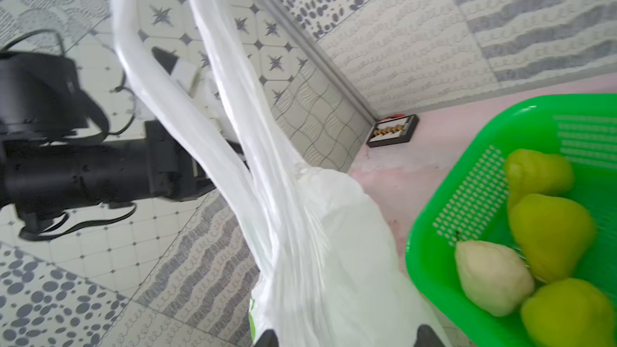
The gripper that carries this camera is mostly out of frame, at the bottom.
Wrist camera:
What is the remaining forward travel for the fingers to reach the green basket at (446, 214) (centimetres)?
25.5 centimetres
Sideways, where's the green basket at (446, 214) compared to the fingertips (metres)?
right 0.134 metres
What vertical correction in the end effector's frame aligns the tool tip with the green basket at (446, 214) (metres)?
down 0.115 metres
